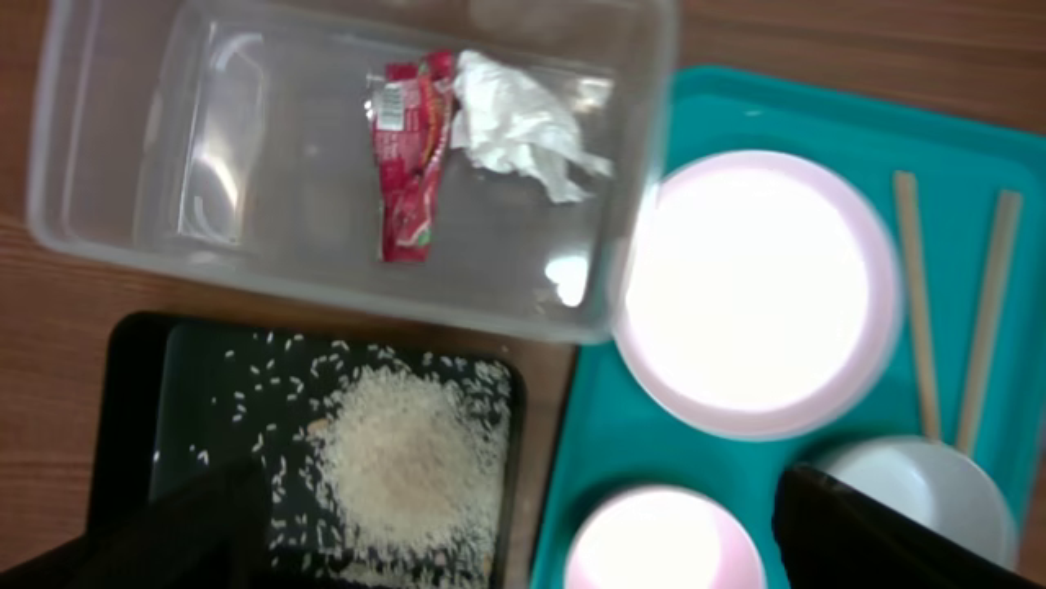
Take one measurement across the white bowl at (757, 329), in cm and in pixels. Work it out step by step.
Physical span ≈ 18.8 cm
Opposite edges: (731, 438), (797, 157)
Span in pixels = √((797 - 731)² + (438 - 157)²) = 289 px
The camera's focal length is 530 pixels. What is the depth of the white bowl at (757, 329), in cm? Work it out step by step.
Depth = focal length · physical span / span in pixels = 530 · 18.8 / 289 = 34.5 cm
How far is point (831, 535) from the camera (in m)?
0.079
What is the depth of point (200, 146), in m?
0.371
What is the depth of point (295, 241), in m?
0.371
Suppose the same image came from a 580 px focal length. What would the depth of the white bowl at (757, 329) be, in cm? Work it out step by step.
Depth = focal length · physical span / span in pixels = 580 · 18.8 / 289 = 37.7 cm
